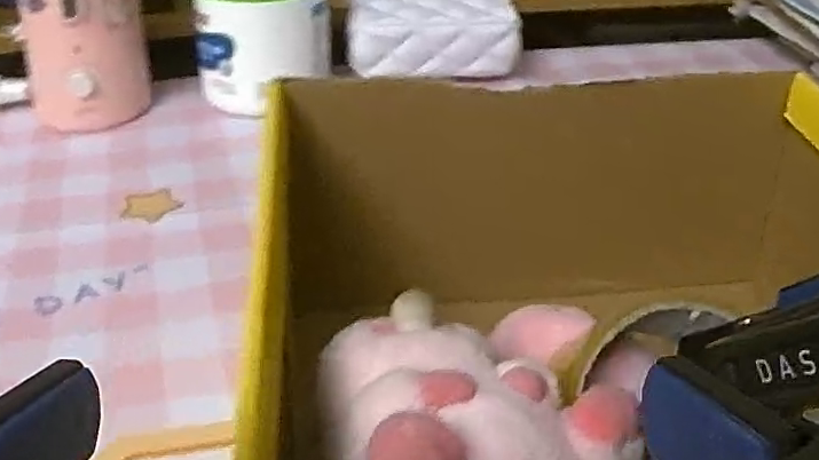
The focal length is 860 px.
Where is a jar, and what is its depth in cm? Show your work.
Pixel: (259, 30)
Edges: (198, 36), (330, 23)
Size in the image = √((330 − 198)² + (36 − 23)²) = 133 px
Actual size ≈ 9.1 cm
Depth = focal length × actual size ÷ size in the image = 860 × 9.1 ÷ 133 = 58.8 cm
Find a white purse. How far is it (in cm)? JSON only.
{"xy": [434, 26], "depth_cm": 62.0}
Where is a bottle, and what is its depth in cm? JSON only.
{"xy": [81, 1], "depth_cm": 53.6}
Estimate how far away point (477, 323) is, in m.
0.395
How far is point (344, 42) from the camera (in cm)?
69.0
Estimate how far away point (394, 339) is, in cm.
24.9
